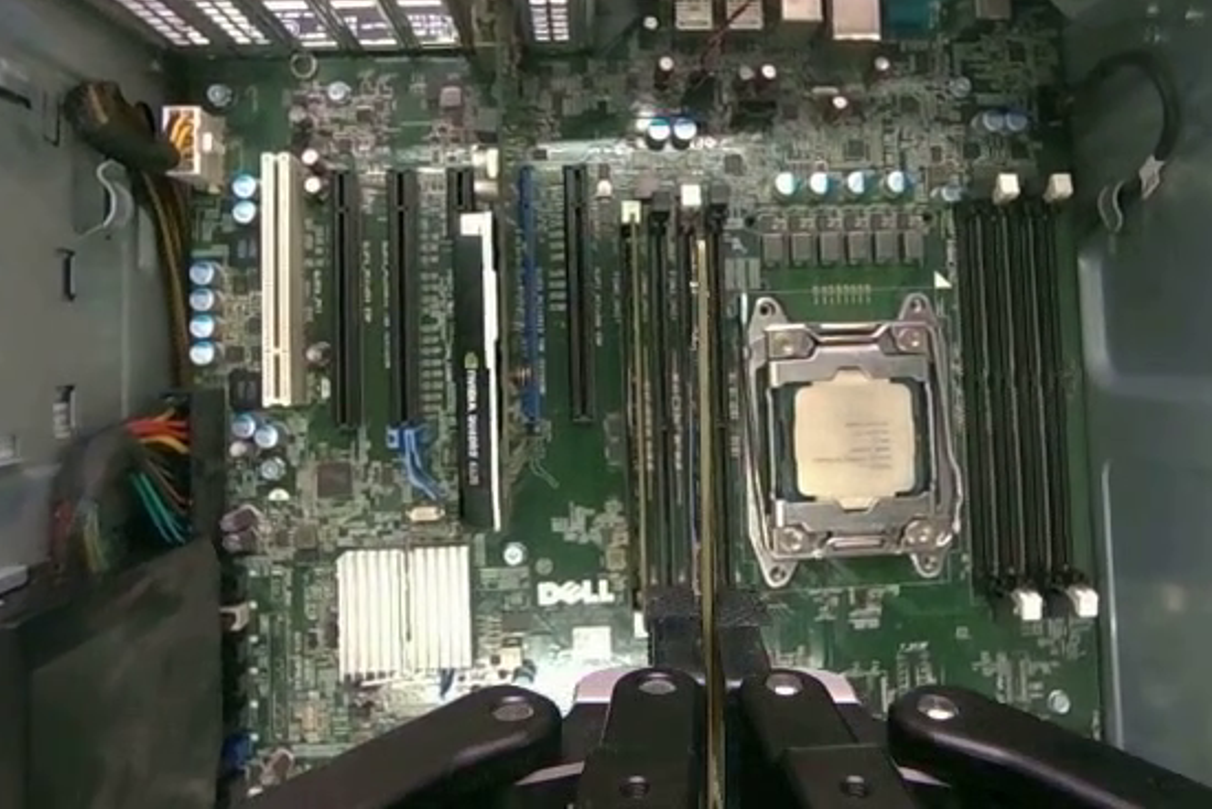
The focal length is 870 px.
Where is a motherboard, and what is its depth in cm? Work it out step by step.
Location: (587, 344)
Endpoints: (231, 417), (1076, 362)
Size in the image = √((1076 - 231)² + (417 - 362)²) = 847 px
Actual size ≈ 30.3 cm
Depth = focal length × actual size / size in the image = 870 × 30.3 / 847 = 31.1 cm
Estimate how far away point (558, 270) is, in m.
0.313
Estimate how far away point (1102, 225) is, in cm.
31.6
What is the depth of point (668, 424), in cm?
31.1
